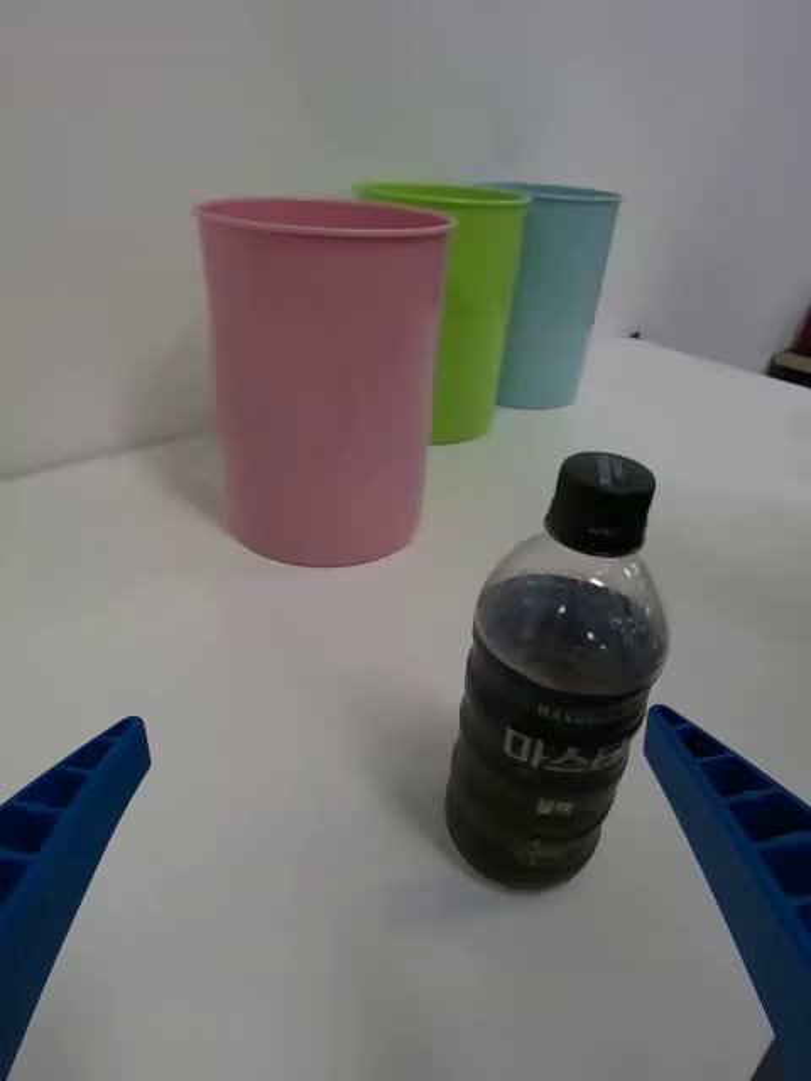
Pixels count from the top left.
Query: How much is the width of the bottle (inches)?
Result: 2.5 inches
